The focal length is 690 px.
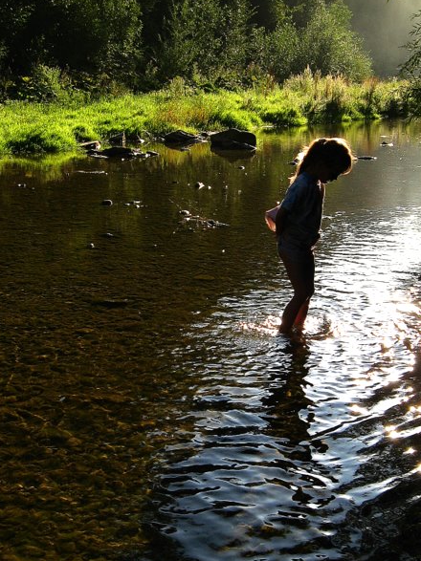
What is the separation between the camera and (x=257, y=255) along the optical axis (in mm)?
8912

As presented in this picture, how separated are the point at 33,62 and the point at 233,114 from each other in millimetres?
9237

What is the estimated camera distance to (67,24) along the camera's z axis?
33.5 metres

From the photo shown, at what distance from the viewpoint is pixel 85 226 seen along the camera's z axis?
10.1m

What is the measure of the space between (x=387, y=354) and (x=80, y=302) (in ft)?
9.81

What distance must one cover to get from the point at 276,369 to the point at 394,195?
8.96 m

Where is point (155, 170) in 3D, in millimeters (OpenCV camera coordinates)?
(-1281, -2552, 16176)

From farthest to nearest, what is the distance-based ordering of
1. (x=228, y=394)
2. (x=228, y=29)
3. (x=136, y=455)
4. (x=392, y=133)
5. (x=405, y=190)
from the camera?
(x=228, y=29) > (x=392, y=133) > (x=405, y=190) > (x=228, y=394) > (x=136, y=455)

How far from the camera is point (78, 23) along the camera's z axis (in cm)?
3348

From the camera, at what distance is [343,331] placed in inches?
248

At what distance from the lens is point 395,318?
661 centimetres

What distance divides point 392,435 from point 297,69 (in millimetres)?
43721

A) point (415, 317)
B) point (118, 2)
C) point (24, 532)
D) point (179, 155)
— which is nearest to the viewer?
point (24, 532)

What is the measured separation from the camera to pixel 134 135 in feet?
73.5

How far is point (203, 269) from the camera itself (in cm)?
812

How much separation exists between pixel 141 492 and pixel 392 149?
774 inches

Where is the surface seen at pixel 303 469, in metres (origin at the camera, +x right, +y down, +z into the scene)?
(0.54, 1.10, 4.00)

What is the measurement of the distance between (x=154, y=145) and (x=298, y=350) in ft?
54.4

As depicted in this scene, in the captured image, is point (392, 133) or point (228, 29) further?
point (228, 29)

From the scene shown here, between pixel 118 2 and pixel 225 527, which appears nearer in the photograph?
pixel 225 527

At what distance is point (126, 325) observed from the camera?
629cm

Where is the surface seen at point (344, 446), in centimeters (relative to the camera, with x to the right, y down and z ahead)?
(83, 103, 428)

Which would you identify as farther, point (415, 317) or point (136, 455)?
point (415, 317)
